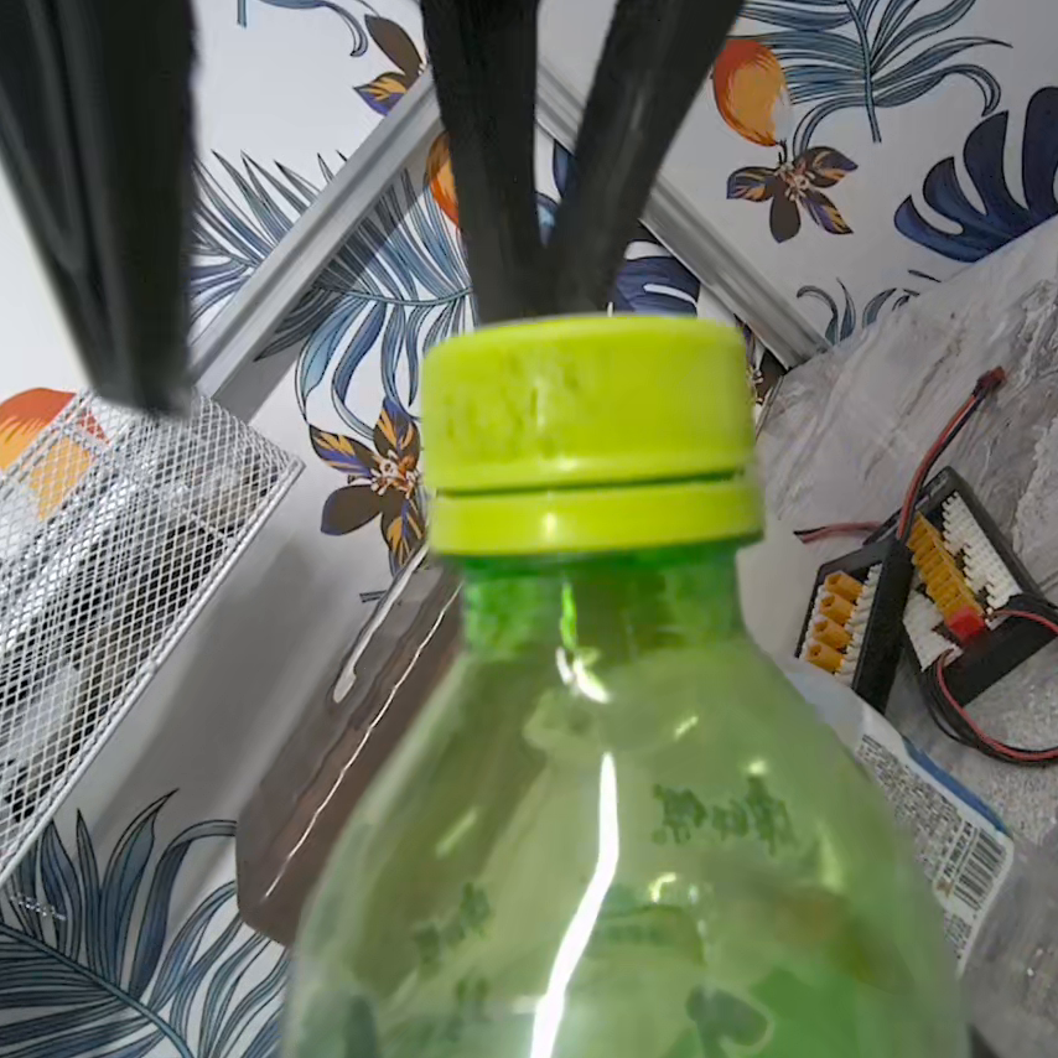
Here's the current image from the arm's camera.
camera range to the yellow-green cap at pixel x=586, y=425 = 7 cm.
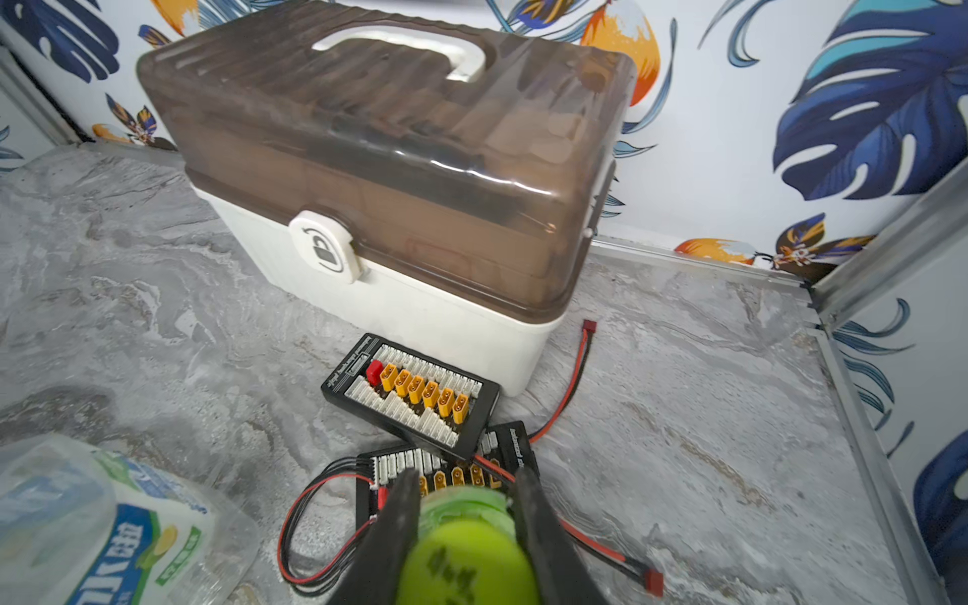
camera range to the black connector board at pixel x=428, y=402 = 28 cm.
